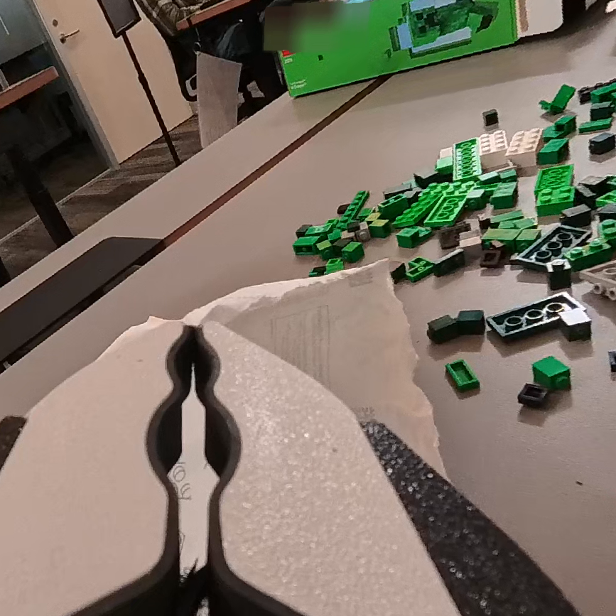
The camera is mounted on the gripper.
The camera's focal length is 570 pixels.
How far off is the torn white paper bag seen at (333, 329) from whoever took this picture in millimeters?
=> 179
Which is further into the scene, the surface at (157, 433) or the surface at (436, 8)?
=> surface at (436, 8)
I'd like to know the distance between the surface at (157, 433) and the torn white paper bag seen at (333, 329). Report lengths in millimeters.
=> 96
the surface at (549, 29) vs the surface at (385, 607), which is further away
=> surface at (549, 29)
